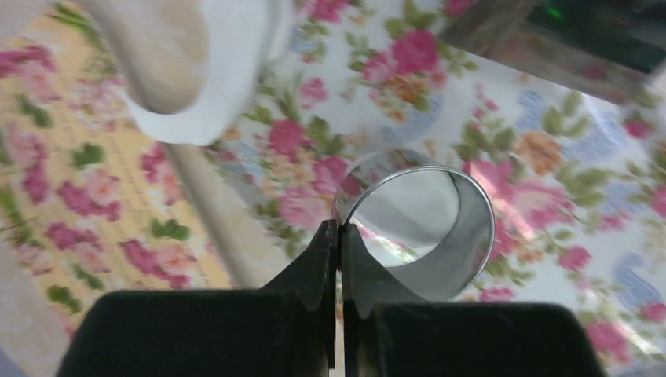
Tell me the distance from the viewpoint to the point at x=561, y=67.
16.9cm
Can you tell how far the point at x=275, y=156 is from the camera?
22.3cm
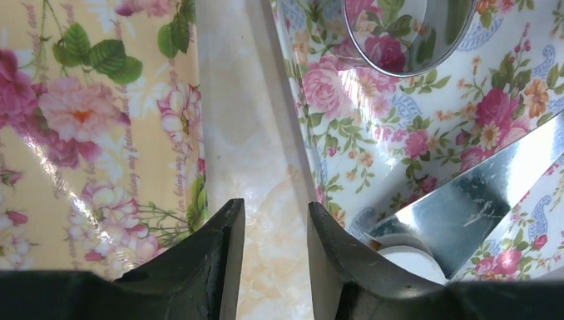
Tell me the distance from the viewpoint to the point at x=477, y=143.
23.6cm
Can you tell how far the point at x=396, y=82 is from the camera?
20.9cm
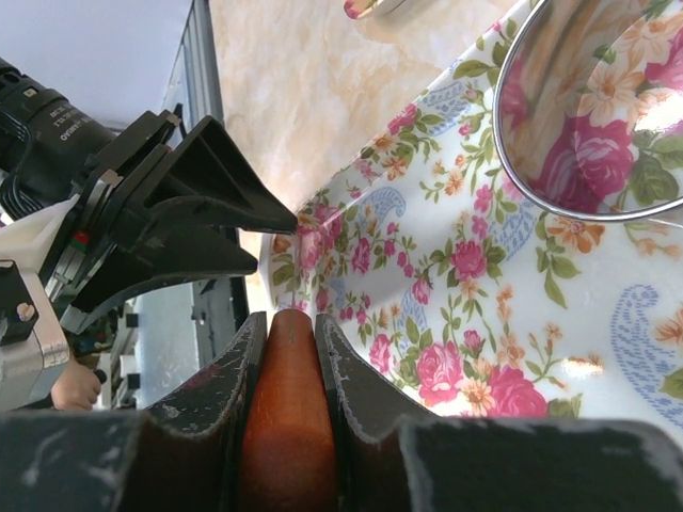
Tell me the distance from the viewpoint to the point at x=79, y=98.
71.6cm
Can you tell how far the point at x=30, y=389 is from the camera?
15.5cm
